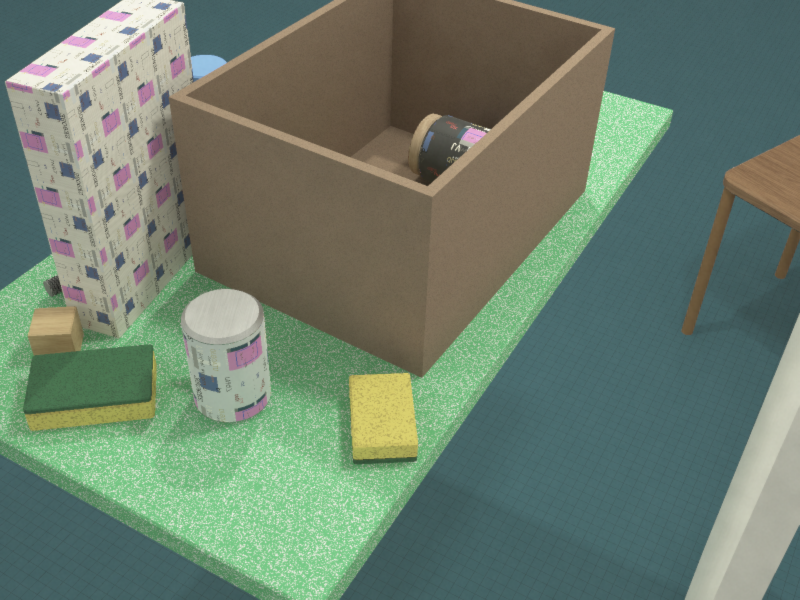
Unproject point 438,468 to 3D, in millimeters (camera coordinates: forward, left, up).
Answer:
(2017, -82, -360)

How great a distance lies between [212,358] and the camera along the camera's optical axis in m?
0.84

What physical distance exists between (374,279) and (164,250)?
0.26 meters

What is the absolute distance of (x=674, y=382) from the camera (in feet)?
7.31

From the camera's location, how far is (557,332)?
92.48 inches

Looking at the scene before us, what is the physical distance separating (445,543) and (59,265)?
1152 millimetres

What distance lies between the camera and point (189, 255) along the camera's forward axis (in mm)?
1080

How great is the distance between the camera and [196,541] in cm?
79.7

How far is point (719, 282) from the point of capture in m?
2.51

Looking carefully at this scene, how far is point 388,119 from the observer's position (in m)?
1.30

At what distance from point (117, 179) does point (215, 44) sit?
2740 millimetres

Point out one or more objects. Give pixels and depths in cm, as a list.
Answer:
- box (109, 158): 88.2 cm
- sponge (382, 419): 87.0 cm

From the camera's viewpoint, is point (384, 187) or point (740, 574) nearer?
point (740, 574)

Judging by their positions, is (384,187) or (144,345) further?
(144,345)

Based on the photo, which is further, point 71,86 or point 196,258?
point 196,258

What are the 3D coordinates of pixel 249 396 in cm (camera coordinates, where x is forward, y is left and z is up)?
(87.9, 14.0, -9.0)

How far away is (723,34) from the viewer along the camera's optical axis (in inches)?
143.90

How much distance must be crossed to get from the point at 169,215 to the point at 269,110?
0.16 m
